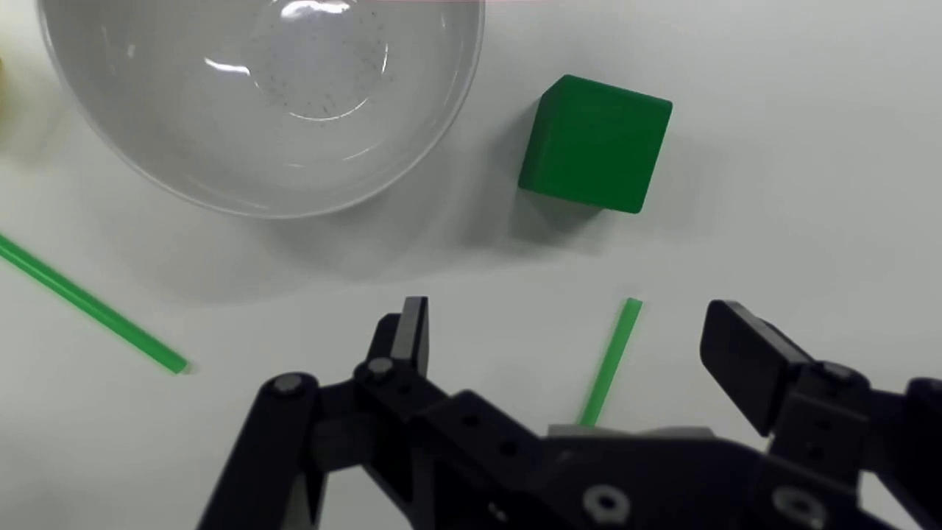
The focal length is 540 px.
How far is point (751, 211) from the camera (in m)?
0.29
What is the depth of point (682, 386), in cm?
30.6
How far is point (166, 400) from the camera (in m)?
0.30
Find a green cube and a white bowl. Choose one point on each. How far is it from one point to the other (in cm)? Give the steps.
Green cube: pixel (600, 126), depth ≈ 23.2 cm
White bowl: pixel (273, 104), depth ≈ 25.8 cm
Gap in the image plane ≈ 15.1 cm
Depth gap = 25.8 - 23.2 = 2.6 cm
Total distance = √(gap in the image plane² + depth gap²) = √(15.1² + 2.6²) = 15.3 cm
